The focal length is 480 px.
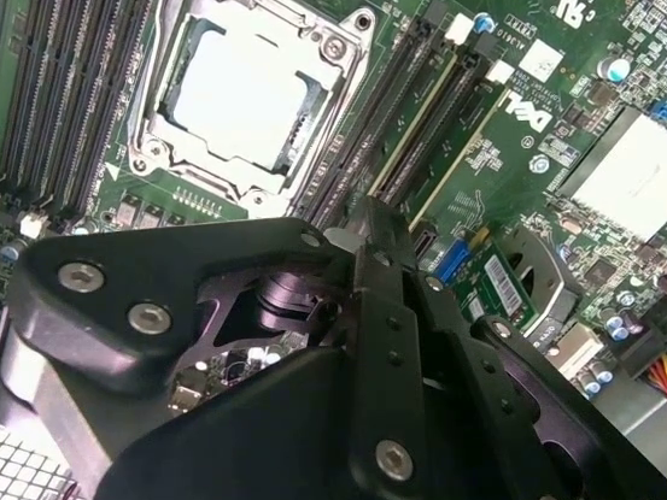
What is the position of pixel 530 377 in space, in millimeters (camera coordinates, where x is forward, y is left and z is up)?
(111, -46, -30)

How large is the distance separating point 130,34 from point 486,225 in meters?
0.165

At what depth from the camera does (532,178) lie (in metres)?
0.204

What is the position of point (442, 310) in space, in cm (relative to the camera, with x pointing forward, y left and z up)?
(12.0, -2.8, -1.5)

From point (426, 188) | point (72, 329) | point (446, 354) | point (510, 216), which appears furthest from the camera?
point (510, 216)

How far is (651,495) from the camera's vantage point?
0.281ft

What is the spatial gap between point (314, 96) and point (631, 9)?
12.1 centimetres

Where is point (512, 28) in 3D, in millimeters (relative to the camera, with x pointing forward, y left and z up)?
(175, -67, 83)

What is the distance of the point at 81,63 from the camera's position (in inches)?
7.28

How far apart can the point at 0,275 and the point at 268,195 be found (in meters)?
0.144

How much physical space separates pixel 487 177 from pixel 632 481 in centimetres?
13.9

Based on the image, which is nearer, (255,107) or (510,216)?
(255,107)

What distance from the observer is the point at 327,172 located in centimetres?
20.4

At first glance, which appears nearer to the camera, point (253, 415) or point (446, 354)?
point (253, 415)

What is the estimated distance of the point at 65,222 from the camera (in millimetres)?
211

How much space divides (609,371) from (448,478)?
21.9cm

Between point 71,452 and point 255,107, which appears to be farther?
point 255,107

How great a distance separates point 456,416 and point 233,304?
52 mm

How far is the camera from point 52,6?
0.576ft

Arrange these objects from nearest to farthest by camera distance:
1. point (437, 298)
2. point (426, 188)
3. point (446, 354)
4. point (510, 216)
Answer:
point (446, 354) → point (437, 298) → point (426, 188) → point (510, 216)

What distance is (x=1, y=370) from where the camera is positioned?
7.8 centimetres

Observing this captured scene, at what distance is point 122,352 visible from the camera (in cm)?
6.7

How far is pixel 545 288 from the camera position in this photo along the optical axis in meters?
0.158
